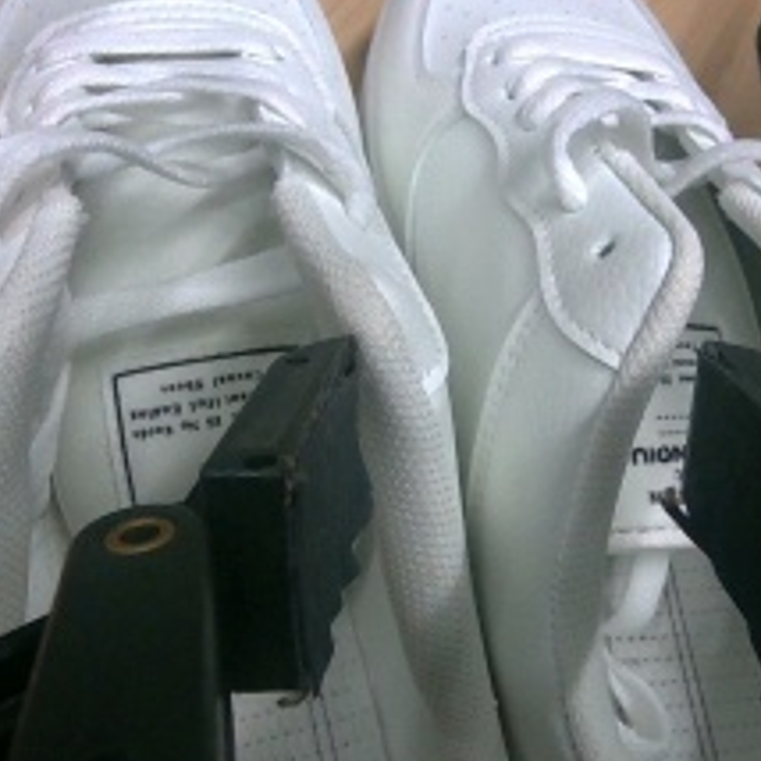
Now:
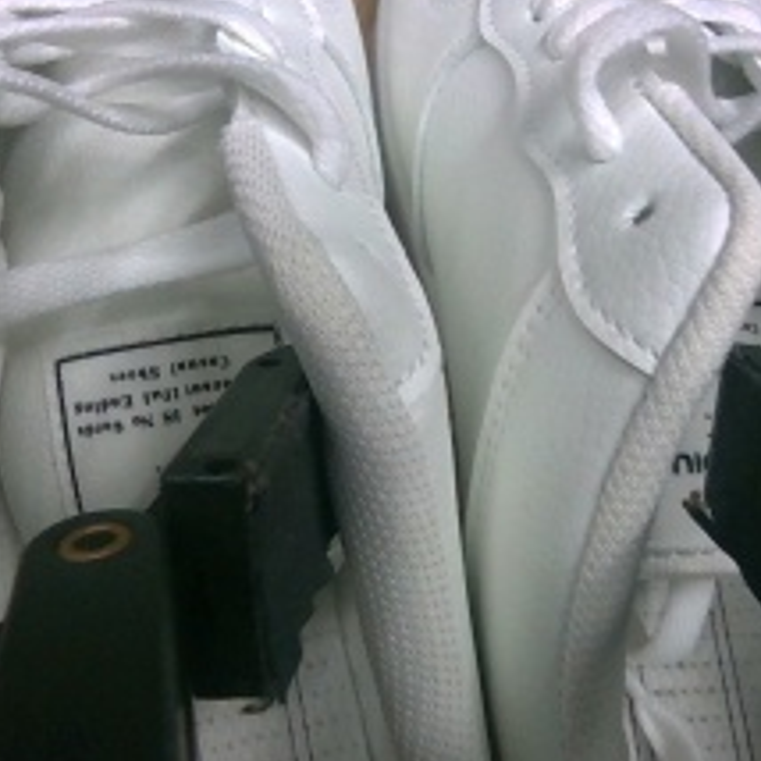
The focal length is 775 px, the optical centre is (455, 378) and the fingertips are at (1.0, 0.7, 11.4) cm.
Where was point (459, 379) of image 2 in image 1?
[458, 386]
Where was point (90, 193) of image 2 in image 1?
[142, 236]
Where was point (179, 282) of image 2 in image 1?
[224, 308]
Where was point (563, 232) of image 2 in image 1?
[543, 265]
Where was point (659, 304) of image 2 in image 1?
[621, 316]
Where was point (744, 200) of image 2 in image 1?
[682, 238]
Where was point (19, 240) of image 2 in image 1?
[80, 274]
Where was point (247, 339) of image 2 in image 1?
[280, 355]
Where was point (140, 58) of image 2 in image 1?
[194, 125]
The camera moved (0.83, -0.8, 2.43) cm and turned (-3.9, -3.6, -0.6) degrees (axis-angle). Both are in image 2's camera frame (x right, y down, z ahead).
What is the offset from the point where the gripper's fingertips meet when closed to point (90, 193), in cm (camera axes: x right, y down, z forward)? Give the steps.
Match in image 1: (142, 236)
Lens distortion: small
With the camera's turn undone = (142, 236) rotated by (3.9, 3.6, 0.6) degrees = (195, 182)
Disparity in x = 195 - 90 = 105 px
Pixels from centre = 195 - 455 = -260 px
Depth = (focal length * move right - pixels from centre * move ahead) / disparity = (775 * 0.83 - (-260) * 2.43) / 105 = (643.25 - (-631.8)) / 105 = 1275.05 / 105 = 12.1 cm
Right of the camera = (x - centre x) * depth / focal length = (90 - 455) * 12.1 / 775 = -5.7 cm
Down from the camera = (y - centre y) * depth / focal length = (193 - 378) * 12.1 / 775 = -2.9 cm
From the fingertips = (right, down, depth) - fingertips = (-5.7, -2.9, 12.1) - (1.0, 0.7, 11.4) = (-6.7, -3.6, 0.7) cm
If I closed now, would that point be between the fingertips? no
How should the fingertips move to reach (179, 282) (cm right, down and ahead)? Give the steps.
Match in image 1: (224, 308)
Lens distortion: small
With the camera's turn undone = (224, 308) rotated by (3.9, 3.6, 0.6) degrees = (275, 254)
Disparity in x = 275 - 179 = 96 px
Pixels from centre = 275 - 455 = -180 px
Depth = (focal length * move right - pixels from centre * move ahead) / disparity = (775 * 0.83 - (-180) * 2.43) / 96 = (643.25 - (-437.4)) / 96 = 1080.65 / 96 = 11.3 cm
Right of the camera = (x - centre x) * depth / focal length = (179 - 455) * 11.3 / 775 = -4.0 cm
Down from the camera = (y - centre y) * depth / focal length = (282 - 378) * 11.3 / 775 = -1.4 cm
From the fingertips = (right, down, depth) - fingertips = (-4.0, -1.4, 11.3) - (1.0, 0.7, 11.4) = (-5.0, -2.1, -0.1) cm
If I closed now, would that point be between the fingertips? no
